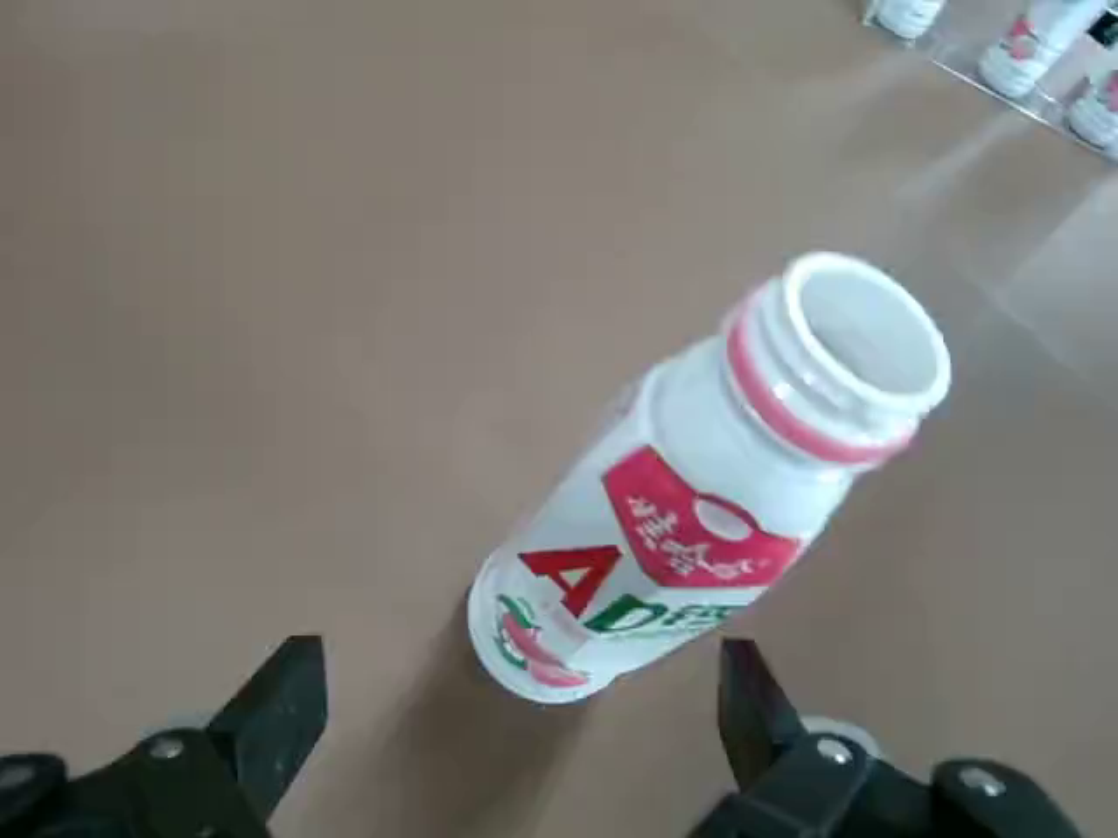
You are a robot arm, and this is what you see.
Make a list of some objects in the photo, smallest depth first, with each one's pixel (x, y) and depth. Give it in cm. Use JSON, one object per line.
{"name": "white plastic bottle", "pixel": [713, 473], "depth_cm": 14.4}
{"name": "white plastic bottle", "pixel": [1043, 32], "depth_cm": 72.1}

